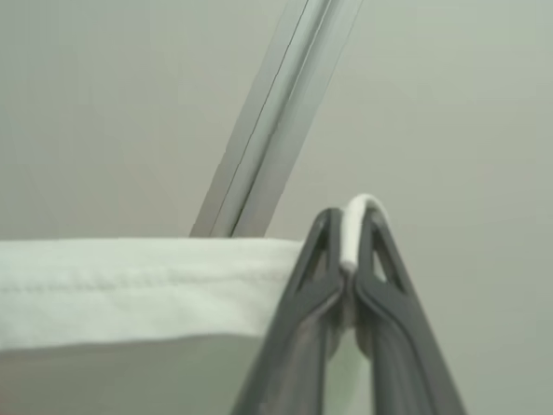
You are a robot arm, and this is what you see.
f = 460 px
1. please estimate depth for pixel (x=225, y=111)
Answer in metres.
Roughly 0.493 m.
2. Measured from the camera, is pixel (x=203, y=214) farther than pixel (x=492, y=269)?
Yes.
3. Depth estimate for pixel (x=52, y=177), please. Answer in metres.
Roughly 0.511 m.
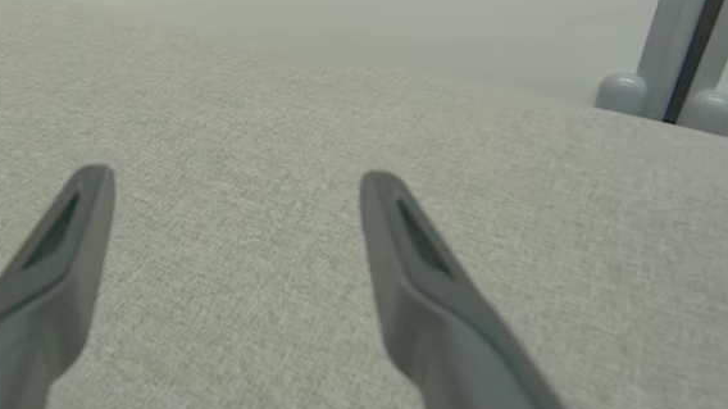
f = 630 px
4. please estimate depth for pixel (x=436, y=130)
Answer in metres.
Roughly 0.326 m.
5. Measured from the camera, is pixel (x=663, y=263) farther than pixel (x=558, y=159)?
No.
6. Depth estimate for pixel (x=201, y=235), please. Answer in metres.
Roughly 0.252 m.
